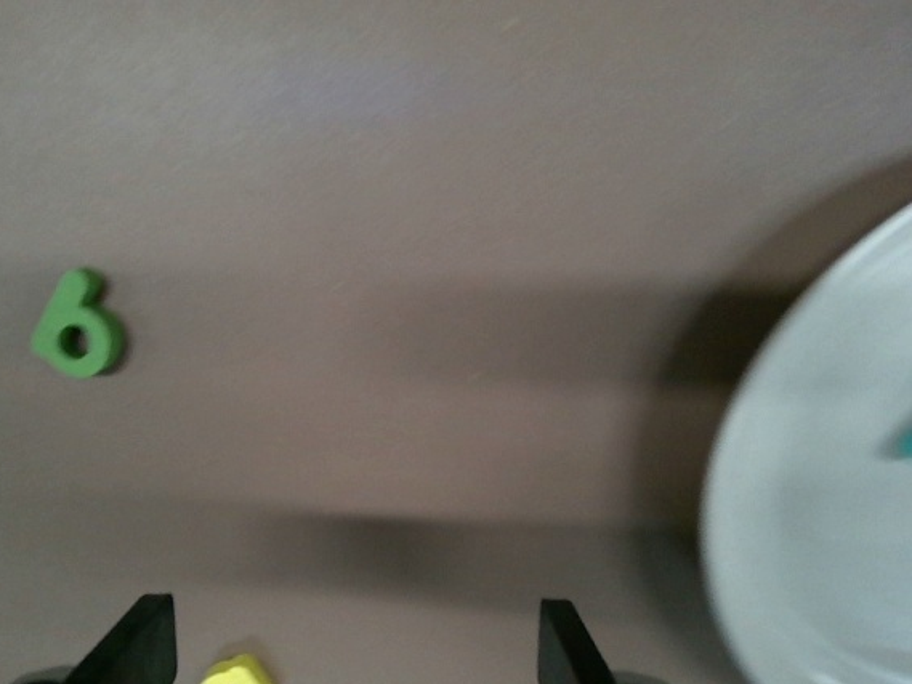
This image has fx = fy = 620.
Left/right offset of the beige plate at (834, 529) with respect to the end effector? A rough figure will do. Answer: Lining my fingers up with the beige plate at (834, 529) takes a sideways move of 14 cm right.
